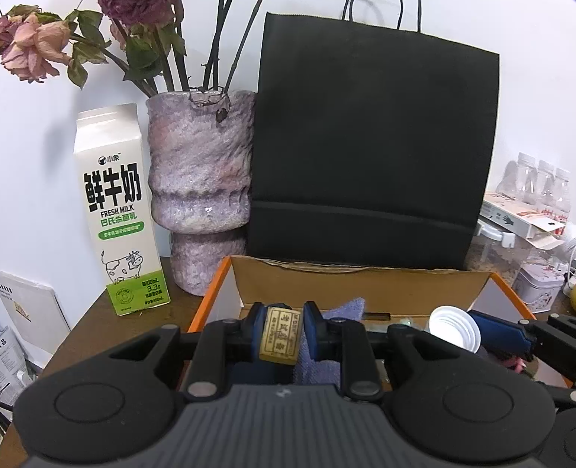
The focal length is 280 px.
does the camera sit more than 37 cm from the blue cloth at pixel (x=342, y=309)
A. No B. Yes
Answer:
A.
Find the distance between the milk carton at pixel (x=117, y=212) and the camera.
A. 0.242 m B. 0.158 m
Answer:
A.
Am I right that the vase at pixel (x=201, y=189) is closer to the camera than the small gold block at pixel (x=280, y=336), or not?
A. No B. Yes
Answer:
A.
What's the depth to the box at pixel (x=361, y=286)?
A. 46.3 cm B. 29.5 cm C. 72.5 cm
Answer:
B.
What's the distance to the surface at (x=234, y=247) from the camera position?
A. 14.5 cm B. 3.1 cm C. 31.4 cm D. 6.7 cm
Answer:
C.
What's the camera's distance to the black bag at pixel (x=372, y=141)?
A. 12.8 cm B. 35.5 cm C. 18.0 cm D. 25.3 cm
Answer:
D.
